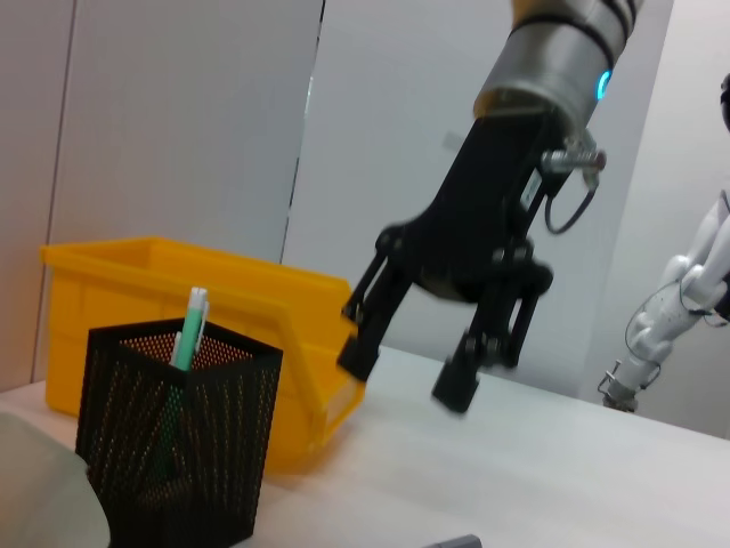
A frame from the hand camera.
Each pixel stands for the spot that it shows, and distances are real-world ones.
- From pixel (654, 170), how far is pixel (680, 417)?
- About 76.8 cm, straight-line.
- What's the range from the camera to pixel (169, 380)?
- That's 32.0 cm.
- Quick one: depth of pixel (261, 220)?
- Approximately 83.8 cm.
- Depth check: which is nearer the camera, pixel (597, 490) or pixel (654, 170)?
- Pixel (597, 490), I think.
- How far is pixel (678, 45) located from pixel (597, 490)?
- The distance is about 198.4 cm.
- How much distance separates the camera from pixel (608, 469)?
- Its depth is about 58.7 cm.
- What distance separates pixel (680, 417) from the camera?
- It's 212.5 cm away.
